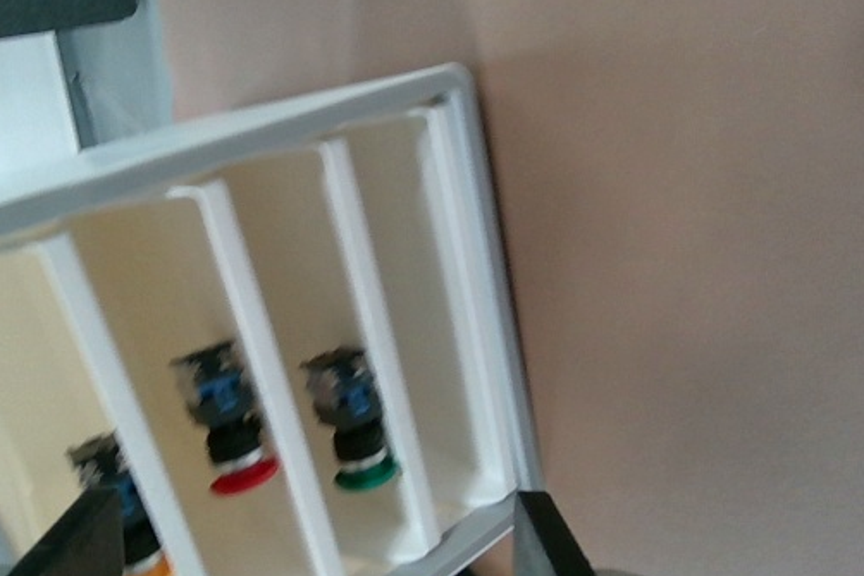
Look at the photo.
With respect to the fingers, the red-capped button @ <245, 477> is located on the left.
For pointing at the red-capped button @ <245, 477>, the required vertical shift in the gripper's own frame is down.
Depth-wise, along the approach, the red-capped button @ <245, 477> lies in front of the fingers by 7.2 in.
